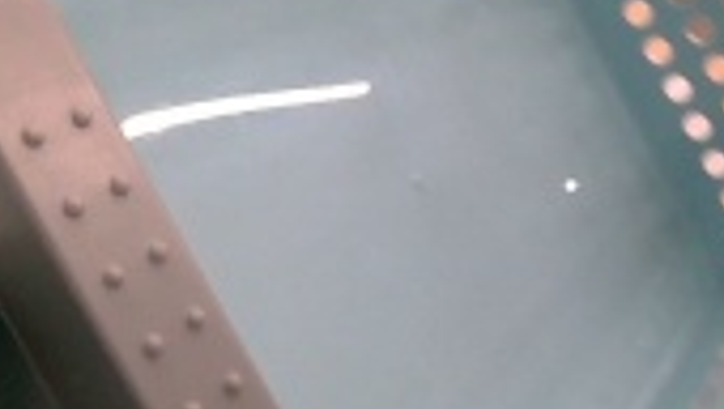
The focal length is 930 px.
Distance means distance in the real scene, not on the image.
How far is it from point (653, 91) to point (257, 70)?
181 millimetres

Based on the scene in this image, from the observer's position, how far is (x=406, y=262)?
24.8 centimetres

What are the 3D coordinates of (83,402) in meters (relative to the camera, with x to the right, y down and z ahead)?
(-0.024, 0.017, 0.078)

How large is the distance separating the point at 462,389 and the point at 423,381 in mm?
14

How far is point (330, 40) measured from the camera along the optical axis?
0.860 ft

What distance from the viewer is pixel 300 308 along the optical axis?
0.716 ft

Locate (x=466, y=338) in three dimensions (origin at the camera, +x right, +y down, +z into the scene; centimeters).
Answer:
(2.8, 3.7, 25.2)

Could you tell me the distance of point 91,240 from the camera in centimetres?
7.5

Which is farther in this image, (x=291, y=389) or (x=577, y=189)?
(x=577, y=189)

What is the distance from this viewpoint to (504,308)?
26.7 cm

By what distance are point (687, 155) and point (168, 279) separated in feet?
1.02

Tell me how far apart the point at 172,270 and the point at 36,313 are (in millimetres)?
12

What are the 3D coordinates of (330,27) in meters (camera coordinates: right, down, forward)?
(-0.009, -0.050, 0.264)

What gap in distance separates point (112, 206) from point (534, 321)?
0.695 feet

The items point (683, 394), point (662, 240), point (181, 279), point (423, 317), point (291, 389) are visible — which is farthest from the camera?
point (662, 240)

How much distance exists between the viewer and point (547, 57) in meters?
0.34

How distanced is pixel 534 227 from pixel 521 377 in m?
0.05

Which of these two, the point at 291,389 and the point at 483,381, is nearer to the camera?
the point at 291,389

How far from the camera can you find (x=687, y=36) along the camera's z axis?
34.7 cm

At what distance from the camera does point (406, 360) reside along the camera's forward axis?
23.5 centimetres

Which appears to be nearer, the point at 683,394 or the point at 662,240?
the point at 683,394

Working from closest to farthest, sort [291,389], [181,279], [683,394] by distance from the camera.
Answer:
[181,279]
[291,389]
[683,394]

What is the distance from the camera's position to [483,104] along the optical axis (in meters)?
0.30
